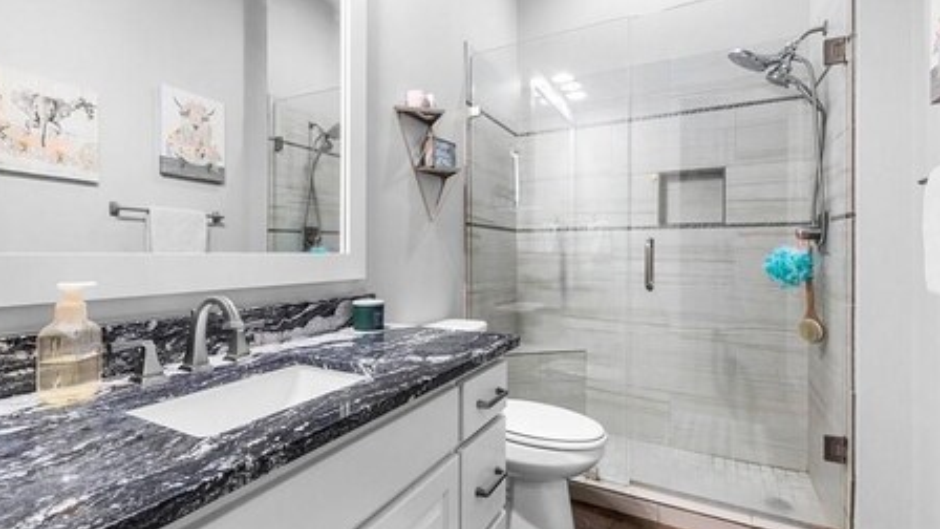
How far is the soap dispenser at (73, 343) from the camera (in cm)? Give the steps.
Edge pixels: (67, 282), (67, 404)
Real span ≈ 20.5 cm
Span in the image = 404 - 282 = 122 px
Focal length ≈ 530 px
Depth = focal length · real span / span in the image = 530 · 20.5 / 122 = 89.1 cm
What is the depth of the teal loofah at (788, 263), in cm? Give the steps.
Edge pixels: (762, 266), (814, 266)
Real span ≈ 20.8 cm
Span in the image = 814 - 762 = 52 px
Depth = focal length · real span / span in the image = 530 · 20.8 / 52 = 212.0 cm
